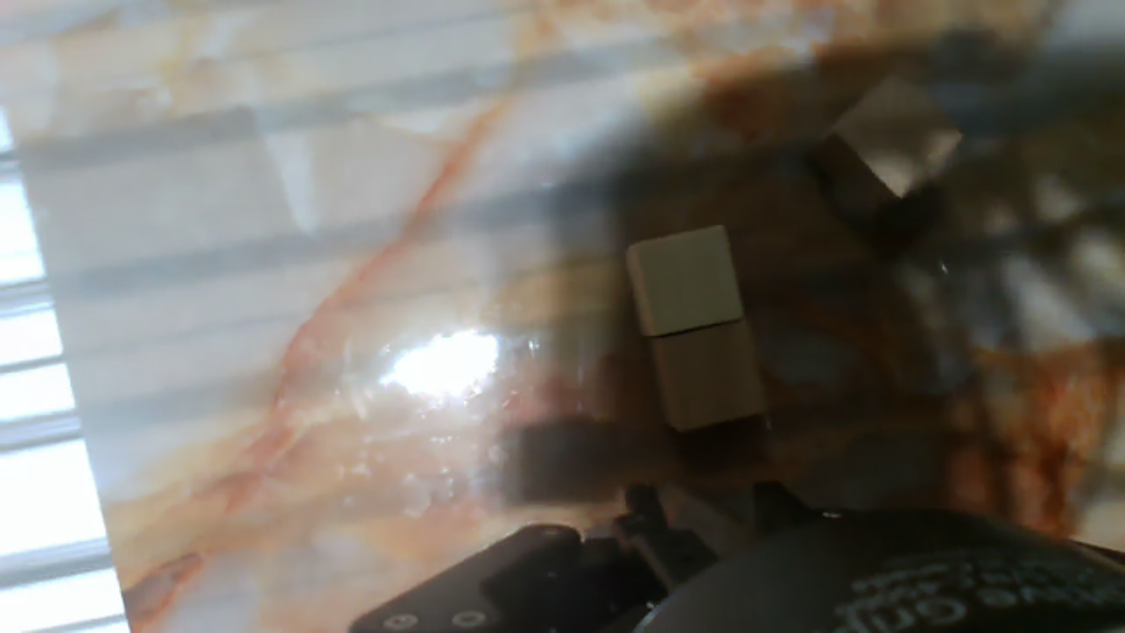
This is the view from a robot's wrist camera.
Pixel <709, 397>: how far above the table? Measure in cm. Approx. 3 centimeters.
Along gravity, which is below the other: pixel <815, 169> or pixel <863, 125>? Pixel <815, 169>.
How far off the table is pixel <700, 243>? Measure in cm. Approx. 3 centimeters.
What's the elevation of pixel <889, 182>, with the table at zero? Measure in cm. Approx. 3 centimeters.
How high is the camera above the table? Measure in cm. Approx. 28 centimeters.
